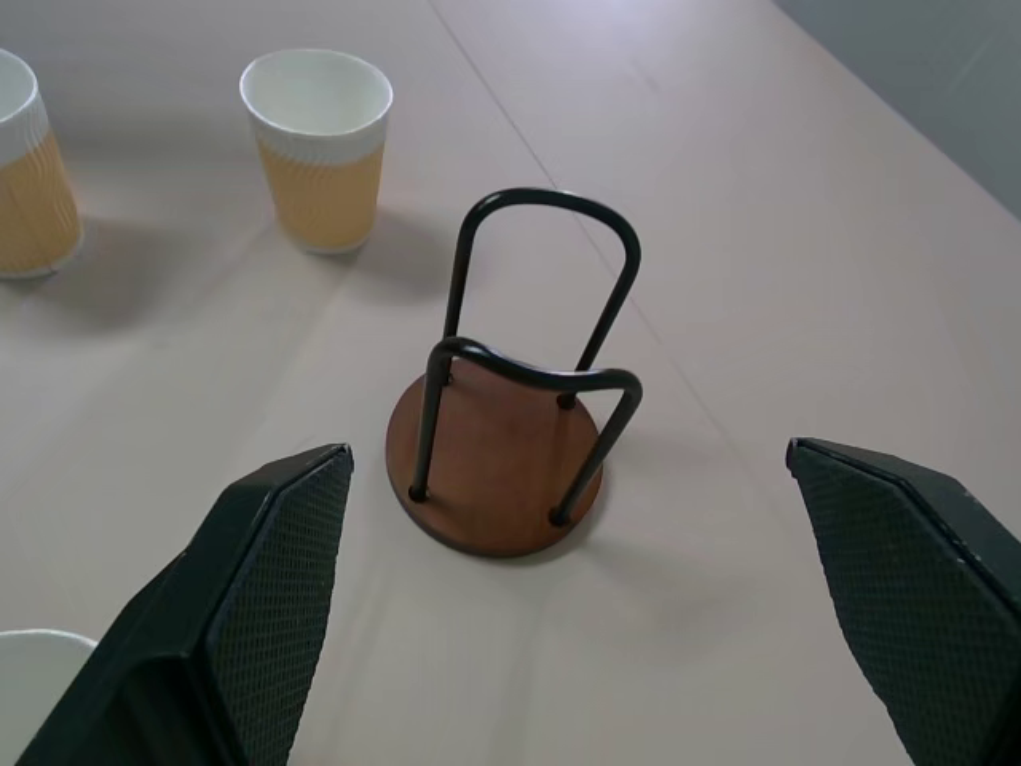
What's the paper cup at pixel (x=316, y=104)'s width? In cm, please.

5.9

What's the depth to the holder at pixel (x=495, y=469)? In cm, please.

29.3

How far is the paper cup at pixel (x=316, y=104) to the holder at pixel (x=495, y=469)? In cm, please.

21.3

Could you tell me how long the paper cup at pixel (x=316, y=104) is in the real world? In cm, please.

10.1

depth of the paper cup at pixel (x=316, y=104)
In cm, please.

33.4

